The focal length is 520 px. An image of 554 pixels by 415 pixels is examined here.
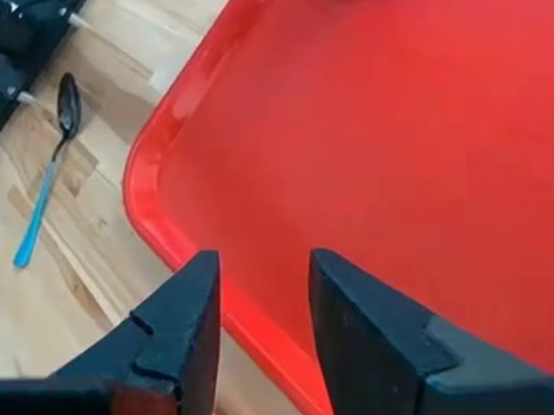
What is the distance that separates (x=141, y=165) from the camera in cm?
43.4

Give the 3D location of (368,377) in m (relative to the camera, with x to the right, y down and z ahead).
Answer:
(0.013, 0.025, 0.078)

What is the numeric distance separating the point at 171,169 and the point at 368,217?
178 mm

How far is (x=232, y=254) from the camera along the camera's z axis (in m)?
0.385

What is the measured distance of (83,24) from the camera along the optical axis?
559mm

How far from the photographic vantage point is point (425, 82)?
351mm

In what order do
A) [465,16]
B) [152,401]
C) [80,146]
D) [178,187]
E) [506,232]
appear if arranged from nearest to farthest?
1. [152,401]
2. [506,232]
3. [465,16]
4. [178,187]
5. [80,146]

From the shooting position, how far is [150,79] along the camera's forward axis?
482 millimetres

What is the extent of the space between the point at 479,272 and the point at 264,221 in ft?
0.478

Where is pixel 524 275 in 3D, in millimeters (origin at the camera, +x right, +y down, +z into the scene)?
(132, 36, 297)

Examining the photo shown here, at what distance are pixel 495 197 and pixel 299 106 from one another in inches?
5.97

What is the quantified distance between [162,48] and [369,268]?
297 mm

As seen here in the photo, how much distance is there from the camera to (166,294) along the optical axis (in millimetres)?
80

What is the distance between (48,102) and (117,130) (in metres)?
0.129

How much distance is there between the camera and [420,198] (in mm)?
333

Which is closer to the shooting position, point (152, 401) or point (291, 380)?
point (152, 401)

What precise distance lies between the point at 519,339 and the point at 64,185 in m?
0.410

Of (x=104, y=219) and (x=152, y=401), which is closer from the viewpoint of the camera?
(x=152, y=401)

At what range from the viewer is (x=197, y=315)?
7.3 centimetres

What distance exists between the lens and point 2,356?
0.478 metres

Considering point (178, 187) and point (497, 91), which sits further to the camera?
point (178, 187)

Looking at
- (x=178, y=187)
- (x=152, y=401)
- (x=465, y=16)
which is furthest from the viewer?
(x=178, y=187)

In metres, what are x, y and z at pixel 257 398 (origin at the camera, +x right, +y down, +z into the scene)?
(-0.014, 0.126, 0.350)
